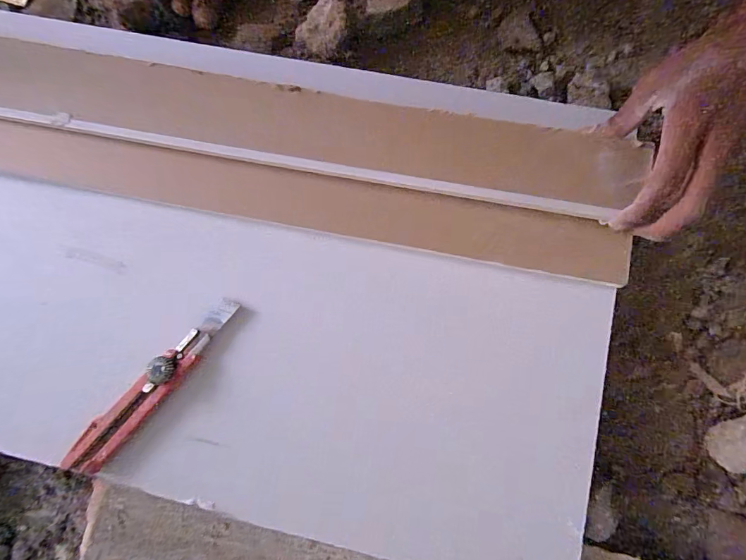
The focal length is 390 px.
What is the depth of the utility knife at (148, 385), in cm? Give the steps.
Opposite edges: (232, 299), (71, 471)
Real size parallel to the image plane ≈ 19.2 cm
Apparent size = √((232 - 71)² + (471 - 299)²) = 236 px
Distance from the camera = focal length × real size / apparent size = 390 × 19.2 / 236 = 31.7 cm
